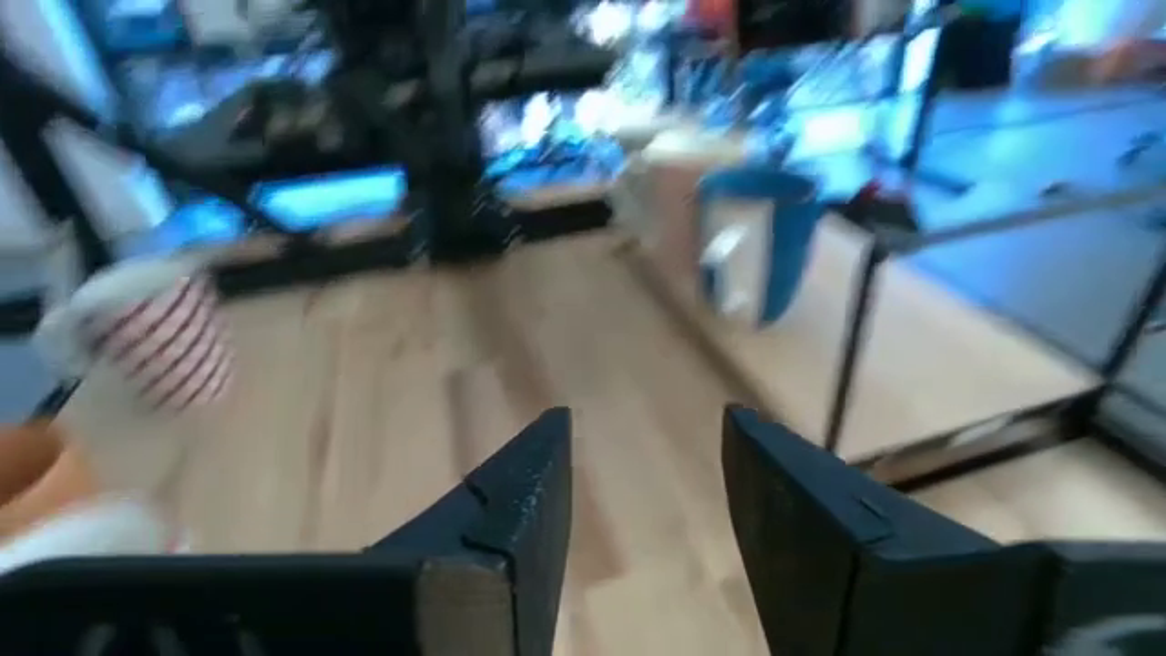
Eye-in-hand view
Query: Suppose the red-and-white checked mug @ (135, 325) is pushed on its right side, camera view. Does it slide toward the blue mug @ (758, 201)?
Result: No.
Query: Seen from the camera, does reaching the red-and-white checked mug @ (135, 325) from its right put the hand between the blue mug @ (758, 201) and the red-and-white checked mug @ (135, 325)?
Result: Yes.
